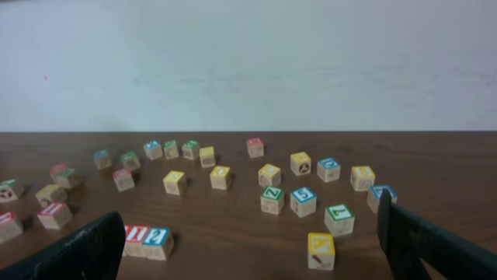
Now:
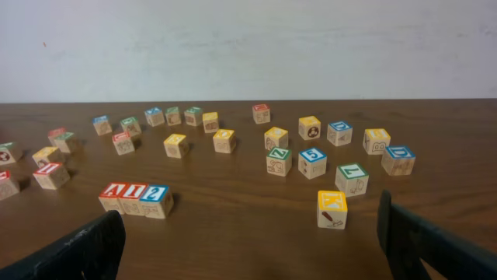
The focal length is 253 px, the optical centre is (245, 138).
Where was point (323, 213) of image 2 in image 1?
[313, 256]
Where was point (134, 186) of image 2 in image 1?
[137, 228]
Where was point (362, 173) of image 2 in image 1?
[348, 215]
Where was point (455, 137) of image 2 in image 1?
[434, 172]
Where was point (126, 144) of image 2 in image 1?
[126, 181]
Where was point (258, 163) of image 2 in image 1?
[252, 200]
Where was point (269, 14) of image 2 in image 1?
[261, 54]
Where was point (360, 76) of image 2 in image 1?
[347, 110]
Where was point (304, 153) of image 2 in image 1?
[295, 193]
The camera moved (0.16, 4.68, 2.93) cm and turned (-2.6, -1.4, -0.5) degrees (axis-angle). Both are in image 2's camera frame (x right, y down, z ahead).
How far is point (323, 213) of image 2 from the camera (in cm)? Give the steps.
Match in image 1: (313, 256)
Lens distortion: small
Corrected for the turn = (313, 256) rotated by (2.6, 1.4, 0.5) degrees = (317, 244)
Shift in y = 244 - 213 = 31 px
Pixels from centre = 244 - 138 = 106 px
Depth = (focal length * move down - pixels from centre * move ahead) / shift = (253 * 4.68 - 106 * 2.93) / 31 = (1184.04 - 310.58) / 31 = 873.46 / 31 = 28.2 cm
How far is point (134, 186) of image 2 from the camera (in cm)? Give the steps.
Match in image 1: (137, 228)
Lens distortion: small
Corrected for the turn = (137, 228) rotated by (2.6, 1.4, 0.5) degrees = (145, 214)
Shift in y = 214 - 186 = 28 px
Pixels from centre = 214 - 138 = 76 px
Depth = (focal length * move down - pixels from centre * move ahead) / shift = (253 * 4.68 - 76 * 2.93) / 28 = (1184.04 - 222.68) / 28 = 961.36 / 28 = 34.3 cm
